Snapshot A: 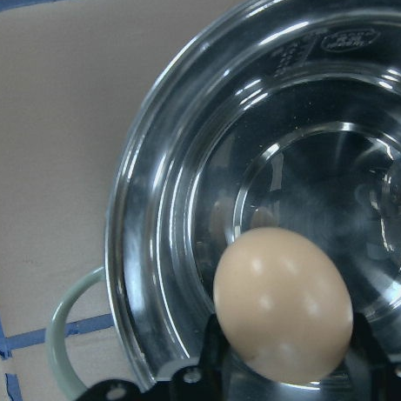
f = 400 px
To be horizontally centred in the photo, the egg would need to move left.
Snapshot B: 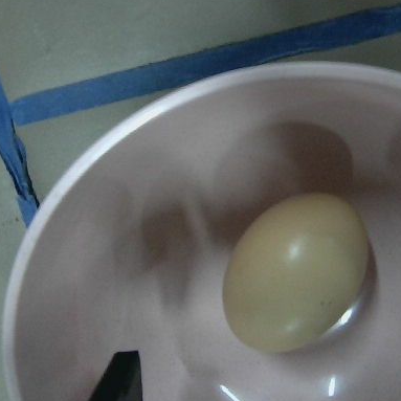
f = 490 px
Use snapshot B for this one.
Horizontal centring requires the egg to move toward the left.
